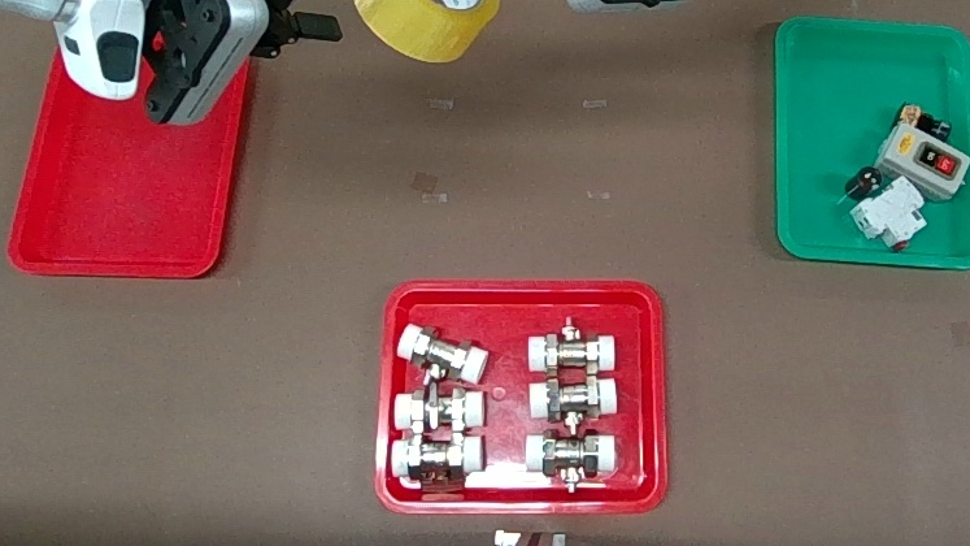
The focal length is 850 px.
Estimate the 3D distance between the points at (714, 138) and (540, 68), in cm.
25.5
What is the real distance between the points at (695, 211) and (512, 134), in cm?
26.2
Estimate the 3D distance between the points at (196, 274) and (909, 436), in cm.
88.6
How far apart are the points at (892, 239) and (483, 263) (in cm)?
51.6
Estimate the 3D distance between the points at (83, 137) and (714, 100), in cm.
84.5
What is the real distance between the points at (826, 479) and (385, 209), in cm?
63.2
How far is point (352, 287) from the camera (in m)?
1.066
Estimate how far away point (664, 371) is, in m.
1.013
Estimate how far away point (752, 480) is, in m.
0.993
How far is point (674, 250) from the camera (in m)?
1.082
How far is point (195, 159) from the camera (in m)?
1.121
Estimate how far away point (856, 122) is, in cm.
113.7
